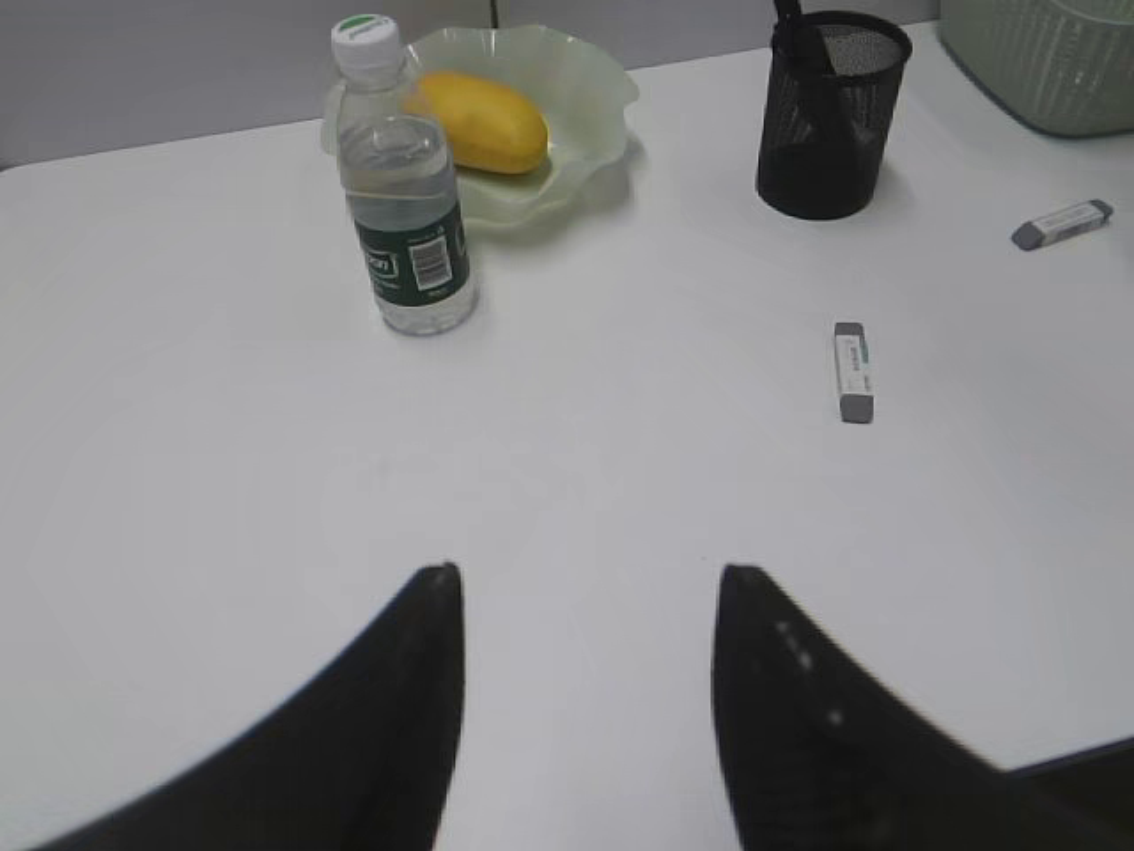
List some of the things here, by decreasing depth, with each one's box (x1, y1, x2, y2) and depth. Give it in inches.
white bowl: [409, 25, 640, 225]; 25.1 in
yellow mango: [418, 71, 548, 174]; 22.8 in
green plastic basket: [941, 0, 1134, 137]; 22.6 in
black mesh pen holder: [757, 12, 913, 220]; 21.1 in
small gray eraser: [840, 395, 874, 424]; 17.8 in
clear plastic water bottle: [331, 14, 477, 335]; 16.6 in

